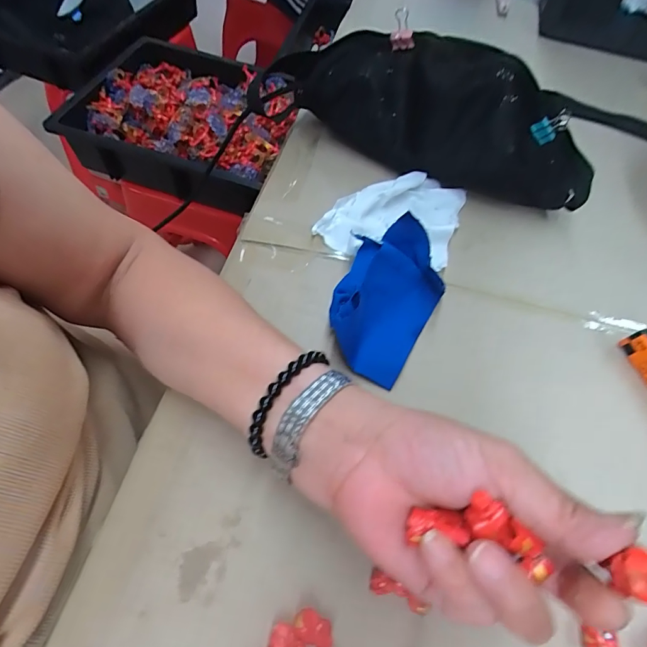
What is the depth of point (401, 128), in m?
0.345
